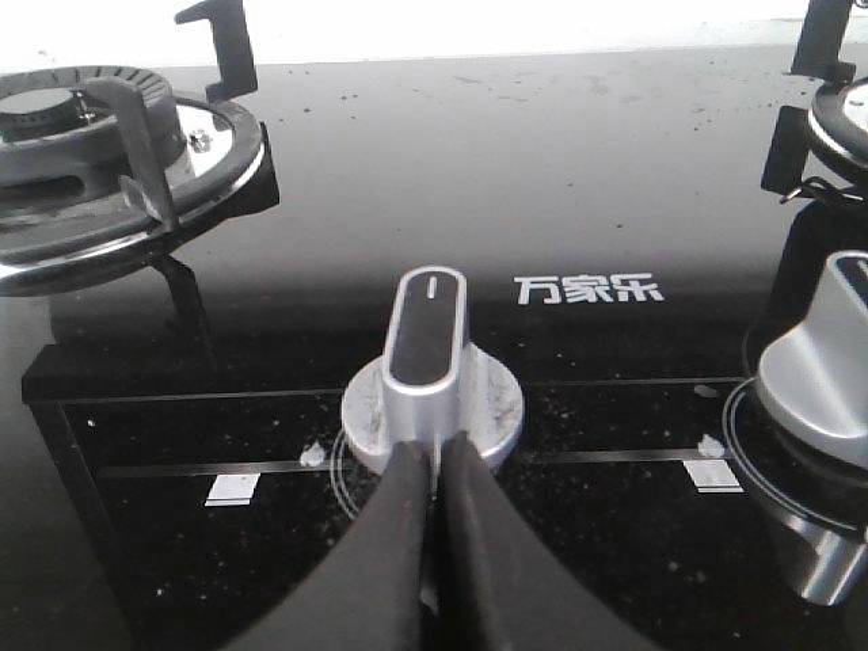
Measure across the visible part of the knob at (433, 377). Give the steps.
True size ≈ 3.9 cm
Endpoints: (343, 423), (485, 352)
Size in the image = √((485 - 343)² + (423 - 352)²) = 159 px
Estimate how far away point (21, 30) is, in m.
0.533
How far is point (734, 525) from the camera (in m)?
0.149
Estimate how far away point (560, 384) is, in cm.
18.9
